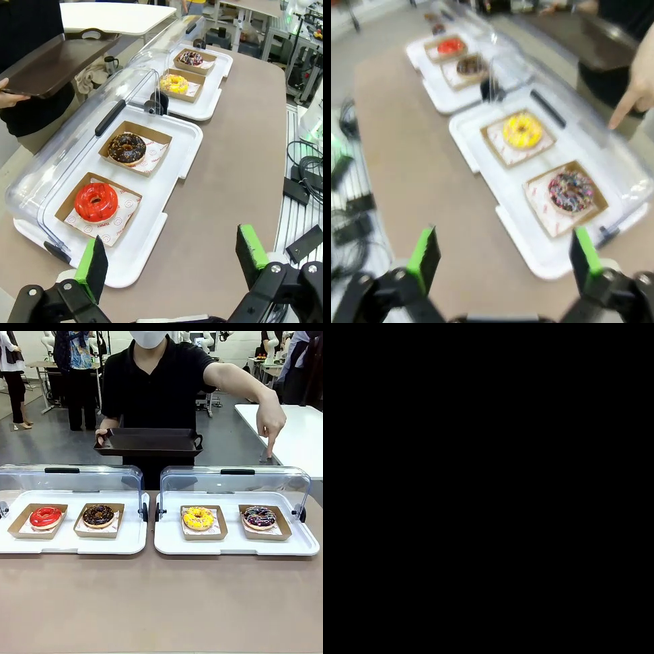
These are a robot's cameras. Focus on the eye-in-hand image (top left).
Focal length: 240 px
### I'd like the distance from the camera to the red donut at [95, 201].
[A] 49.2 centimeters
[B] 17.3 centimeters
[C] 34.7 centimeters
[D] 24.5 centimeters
A

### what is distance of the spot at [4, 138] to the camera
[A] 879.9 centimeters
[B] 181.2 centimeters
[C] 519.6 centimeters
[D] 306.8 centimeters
B

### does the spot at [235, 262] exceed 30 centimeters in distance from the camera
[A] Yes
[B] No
A

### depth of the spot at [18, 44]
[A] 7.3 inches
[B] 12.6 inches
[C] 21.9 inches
C

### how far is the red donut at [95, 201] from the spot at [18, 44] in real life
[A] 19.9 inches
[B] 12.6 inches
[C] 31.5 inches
A

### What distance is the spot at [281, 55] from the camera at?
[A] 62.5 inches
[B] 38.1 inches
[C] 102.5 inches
C

